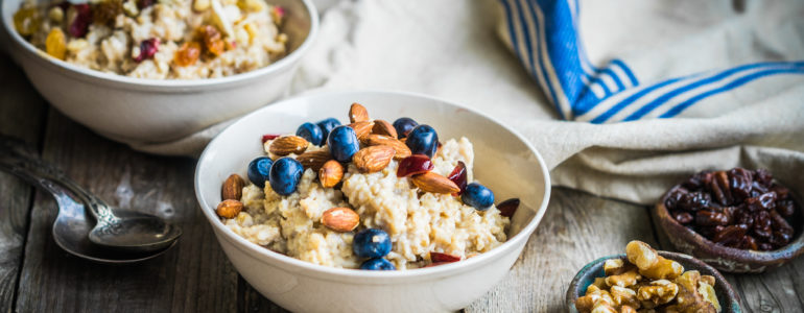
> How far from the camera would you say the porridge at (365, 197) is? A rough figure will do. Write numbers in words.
Four hundred twenty-three millimetres
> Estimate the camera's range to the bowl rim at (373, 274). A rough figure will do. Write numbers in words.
Three hundred eighty-nine millimetres
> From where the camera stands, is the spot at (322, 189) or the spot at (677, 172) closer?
The spot at (322, 189)
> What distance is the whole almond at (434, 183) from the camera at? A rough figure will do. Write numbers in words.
Four hundred thirty millimetres
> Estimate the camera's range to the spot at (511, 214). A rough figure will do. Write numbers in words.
Four hundred sixty-eight millimetres
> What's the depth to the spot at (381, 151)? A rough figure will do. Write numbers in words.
Four hundred thirty-two millimetres
